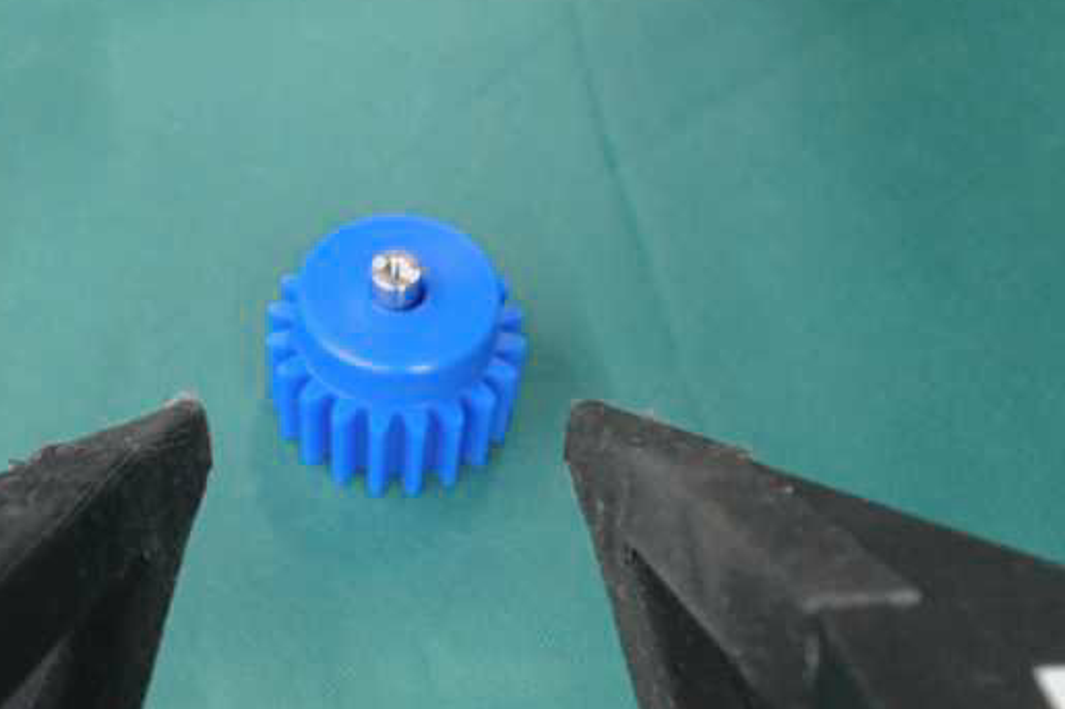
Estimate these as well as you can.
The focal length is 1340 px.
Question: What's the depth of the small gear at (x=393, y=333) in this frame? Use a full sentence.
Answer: The small gear at (x=393, y=333) is at a depth of 12 inches.

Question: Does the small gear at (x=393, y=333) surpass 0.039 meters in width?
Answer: yes

